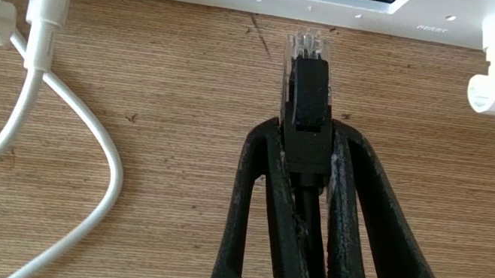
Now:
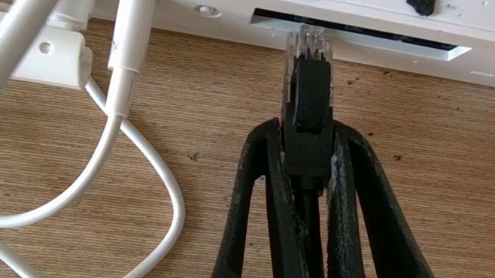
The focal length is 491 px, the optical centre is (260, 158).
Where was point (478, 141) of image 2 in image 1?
[428, 99]
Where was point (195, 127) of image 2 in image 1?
[132, 88]
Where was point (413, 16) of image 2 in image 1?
out of view
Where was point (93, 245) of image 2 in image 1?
[28, 210]
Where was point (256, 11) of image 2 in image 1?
out of view
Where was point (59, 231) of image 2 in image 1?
out of view
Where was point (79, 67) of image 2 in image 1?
out of view
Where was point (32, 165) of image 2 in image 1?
out of view
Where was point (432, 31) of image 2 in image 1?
out of view
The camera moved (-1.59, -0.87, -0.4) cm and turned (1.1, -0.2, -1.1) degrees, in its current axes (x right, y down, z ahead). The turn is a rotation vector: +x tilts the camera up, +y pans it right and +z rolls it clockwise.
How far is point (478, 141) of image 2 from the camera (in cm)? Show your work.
In image 1: (428, 99)
Lens distortion: small
With the camera's turn undone = (428, 99) rotated by (-1.1, 0.2, 1.1) degrees = (431, 112)
Disparity in x = 431 − 478 = -47 px
Pixels from centre = 431 − 260 = 171 px
Depth = (focal length × move right − pixels from centre × move ahead) / disparity = (491 × (-1.59) − 171 × (-0.4)) / (-47) = (-780.69 − (-68.4)) / (-47) = -712.29 / (-47) = 15.2 cm
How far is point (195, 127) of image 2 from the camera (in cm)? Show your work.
In image 1: (132, 88)
Lens distortion: small
With the camera's turn undone = (132, 88) rotated by (-1.1, 0.2, 1.1) degrees = (135, 95)
Disparity in x = 135 − 195 = -60 px
Pixels from centre = 135 − 260 = -125 px
Depth = (focal length × move right − pixels from centre × move ahead) / disparity = (491 × (-1.59) − (-125) × (-0.4)) / (-60) = (-780.69 − 50) / (-60) = -830.69 / (-60) = 13.8 cm
